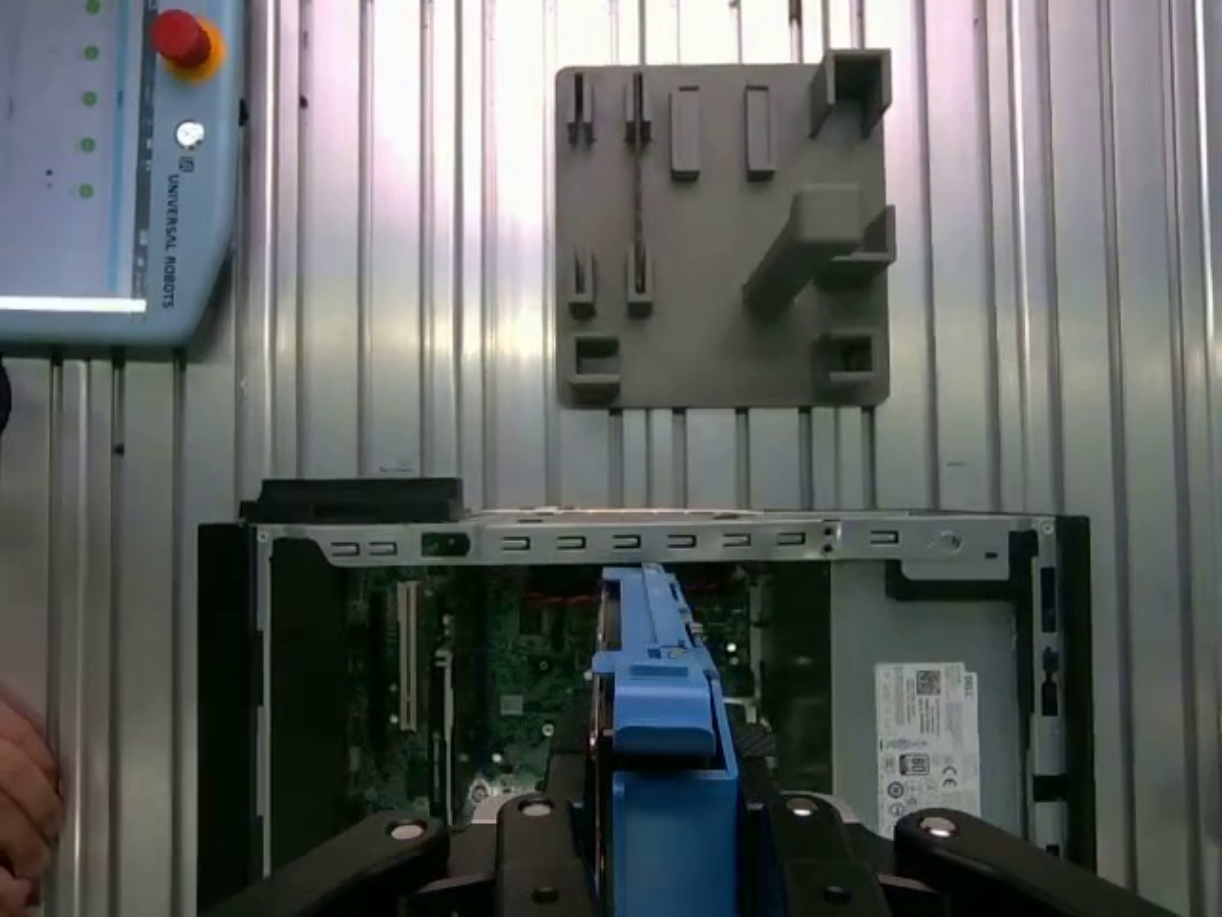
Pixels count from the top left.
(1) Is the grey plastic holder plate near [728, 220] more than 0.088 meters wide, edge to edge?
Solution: Yes.
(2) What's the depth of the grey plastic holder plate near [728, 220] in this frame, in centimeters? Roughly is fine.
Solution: 48
